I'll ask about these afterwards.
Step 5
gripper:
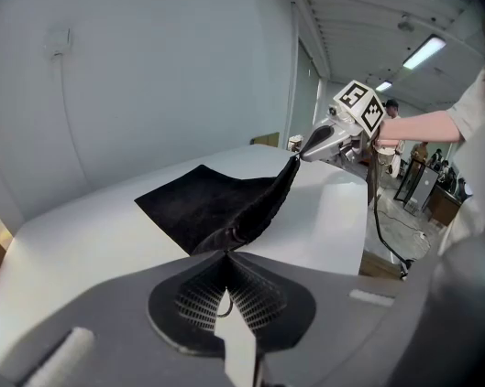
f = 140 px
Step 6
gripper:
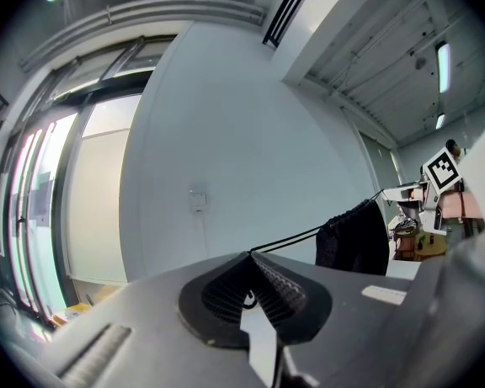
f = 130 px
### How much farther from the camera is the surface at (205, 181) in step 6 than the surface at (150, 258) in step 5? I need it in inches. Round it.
16 inches

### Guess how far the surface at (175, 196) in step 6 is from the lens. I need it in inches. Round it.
About 22 inches

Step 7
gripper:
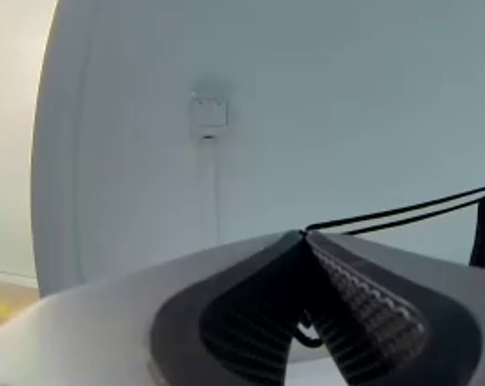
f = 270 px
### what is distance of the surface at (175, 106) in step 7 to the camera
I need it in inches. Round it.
About 23 inches

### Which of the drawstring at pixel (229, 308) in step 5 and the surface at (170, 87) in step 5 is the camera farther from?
The surface at (170, 87) in step 5

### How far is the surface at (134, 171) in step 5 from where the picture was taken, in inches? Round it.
About 18 inches

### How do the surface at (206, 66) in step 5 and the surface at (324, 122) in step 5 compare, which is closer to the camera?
The surface at (324, 122) in step 5

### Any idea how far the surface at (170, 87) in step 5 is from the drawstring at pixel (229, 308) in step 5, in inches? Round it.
About 28 inches

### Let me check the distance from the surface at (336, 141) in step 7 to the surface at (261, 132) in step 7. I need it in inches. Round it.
About 7 inches

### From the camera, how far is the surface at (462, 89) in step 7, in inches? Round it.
About 25 inches

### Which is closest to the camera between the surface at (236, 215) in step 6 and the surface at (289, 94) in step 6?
The surface at (236, 215) in step 6

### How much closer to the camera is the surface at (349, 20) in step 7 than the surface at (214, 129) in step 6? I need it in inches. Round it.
4 inches

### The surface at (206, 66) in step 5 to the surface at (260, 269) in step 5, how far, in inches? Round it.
About 32 inches

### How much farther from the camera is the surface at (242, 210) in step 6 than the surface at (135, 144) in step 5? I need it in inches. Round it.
8 inches

